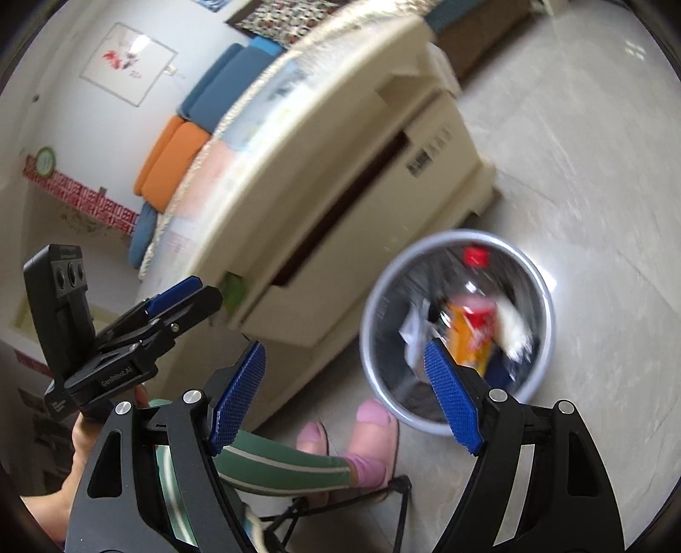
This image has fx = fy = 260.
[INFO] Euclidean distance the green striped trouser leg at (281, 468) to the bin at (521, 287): 0.415 m
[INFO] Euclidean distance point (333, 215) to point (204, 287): 0.276 m
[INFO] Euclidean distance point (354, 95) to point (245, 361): 0.311 m
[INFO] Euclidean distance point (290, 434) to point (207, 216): 0.657 m
